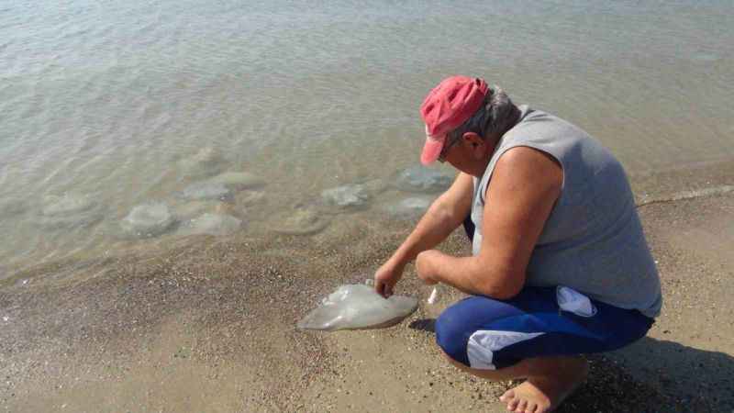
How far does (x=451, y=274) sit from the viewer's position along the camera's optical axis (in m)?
1.98

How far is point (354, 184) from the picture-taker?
176 inches

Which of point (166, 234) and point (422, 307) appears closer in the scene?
point (422, 307)

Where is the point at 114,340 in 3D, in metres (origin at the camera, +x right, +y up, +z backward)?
(-1.19, -0.63, -2.76)

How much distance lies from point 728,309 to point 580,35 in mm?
6334

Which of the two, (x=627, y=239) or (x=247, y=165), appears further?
(x=247, y=165)

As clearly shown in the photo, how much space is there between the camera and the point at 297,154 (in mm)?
4961

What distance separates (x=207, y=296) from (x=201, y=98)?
141 inches

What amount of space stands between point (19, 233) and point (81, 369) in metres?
1.79

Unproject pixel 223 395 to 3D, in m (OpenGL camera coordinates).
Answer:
(-0.58, -0.76, -2.38)

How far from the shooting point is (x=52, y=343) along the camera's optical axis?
2.77 meters

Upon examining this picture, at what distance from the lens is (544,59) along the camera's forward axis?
282 inches

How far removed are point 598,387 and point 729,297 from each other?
1048mm

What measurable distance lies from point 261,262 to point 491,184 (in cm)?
198

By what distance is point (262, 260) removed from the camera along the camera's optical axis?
3.44 metres

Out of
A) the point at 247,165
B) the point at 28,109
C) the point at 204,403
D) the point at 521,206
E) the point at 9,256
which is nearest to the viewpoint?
the point at 521,206

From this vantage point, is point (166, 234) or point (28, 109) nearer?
point (166, 234)

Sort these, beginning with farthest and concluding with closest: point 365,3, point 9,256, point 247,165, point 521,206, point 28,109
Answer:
point 365,3
point 28,109
point 247,165
point 9,256
point 521,206

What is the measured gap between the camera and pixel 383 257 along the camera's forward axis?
135 inches

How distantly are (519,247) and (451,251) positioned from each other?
5.82 feet

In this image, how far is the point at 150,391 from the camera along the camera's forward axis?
2414 millimetres

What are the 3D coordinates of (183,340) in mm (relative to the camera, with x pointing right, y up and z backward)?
(-846, -621, -2719)

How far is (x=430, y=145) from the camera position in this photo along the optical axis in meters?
1.83
